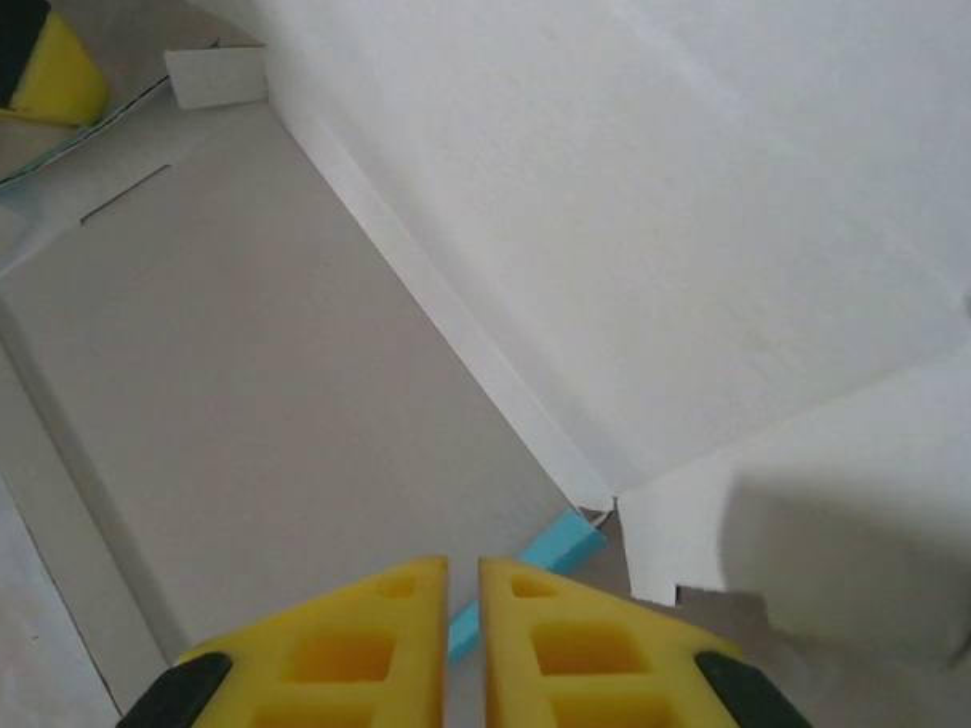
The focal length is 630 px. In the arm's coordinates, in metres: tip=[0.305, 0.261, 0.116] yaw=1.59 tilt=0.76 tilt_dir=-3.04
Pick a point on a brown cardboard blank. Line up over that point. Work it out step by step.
Brown cardboard blank: at (274, 432)
Going straight down, the gripper lands at: (489, 570)
Offset right in the picture: about -0.070 m
Offset up in the picture: about 0.043 m
Picture right, in the arm's axes = (cos(yaw), sin(yaw)) = (cos(1.59), sin(1.59)) = (-0.019, 1.000)
Picture up, in the arm's axes = (-sin(yaw), cos(yaw)) = (-1.000, -0.019)
Move = offset right * picture right + offset up * picture up = -0.070 * (-0.019, 1.000) + 0.043 * (-1.000, -0.019) = (-0.042, -0.071) m
Goal = tip + move = (0.305, 0.261) + (-0.042, -0.071) = (0.263, 0.190) m
Distance to move = sqrt((-0.042)^2 + (-0.071)^2) = 0.082 m
Lined up before moving (within 0.02 m)? 0.082 >= 0.02, so no
